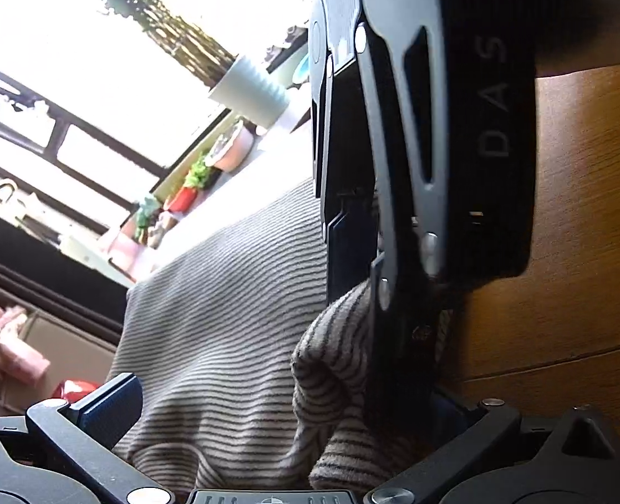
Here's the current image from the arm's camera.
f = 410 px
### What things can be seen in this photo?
Grippers, striped cloth, wooden surface, potted plants, window

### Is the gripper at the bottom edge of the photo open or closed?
The gripper is open, with its two fingers spread apart.

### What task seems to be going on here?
Grippers seem to be handling or folding a striped cloth on a wooden table.

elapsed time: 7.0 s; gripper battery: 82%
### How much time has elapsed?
7.0 s

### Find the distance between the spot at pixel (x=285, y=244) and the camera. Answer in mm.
216 mm

